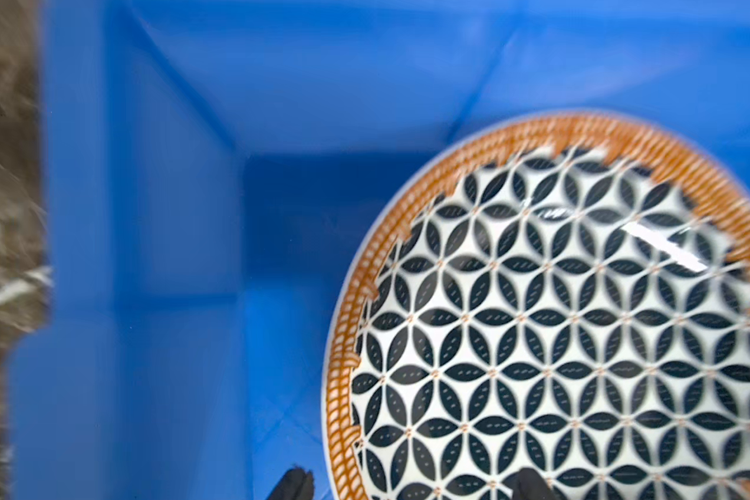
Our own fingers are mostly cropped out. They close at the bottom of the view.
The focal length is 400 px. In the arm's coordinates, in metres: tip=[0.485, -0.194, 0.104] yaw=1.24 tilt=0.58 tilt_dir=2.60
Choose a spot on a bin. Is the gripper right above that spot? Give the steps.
Bin: pixel (259, 79)
Spot straight below the gripper: (383, 426)
Error right in the image: about -0.042 m
Error up in the image: about 0.108 m
Image right, in the arm's axes = (cos(yaw), sin(yaw)) = (cos(1.24), sin(1.24)) = (0.325, 0.946)
Image up, in the arm's axes = (-sin(yaw), cos(yaw)) = (-0.946, 0.325)
Move = error right * image right + error up * image up = -0.042 * (0.325, 0.946) + 0.108 * (-0.946, 0.325) = (-0.116, -0.005) m
Target = tip + move = (0.485, -0.194) + (-0.116, -0.005) = (0.369, -0.199) m
Length of the move = sqrt((-0.116)^2 + (-0.005)^2) = 0.116 m
Lined up (within 0.02 m)? 0.116 >= 0.02, so no
